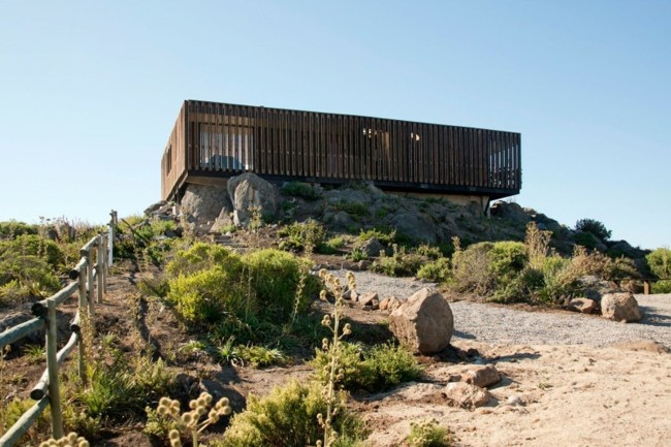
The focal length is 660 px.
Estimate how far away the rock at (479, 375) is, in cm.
616.0
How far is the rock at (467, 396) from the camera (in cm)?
564.8
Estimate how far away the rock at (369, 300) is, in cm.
1003.9
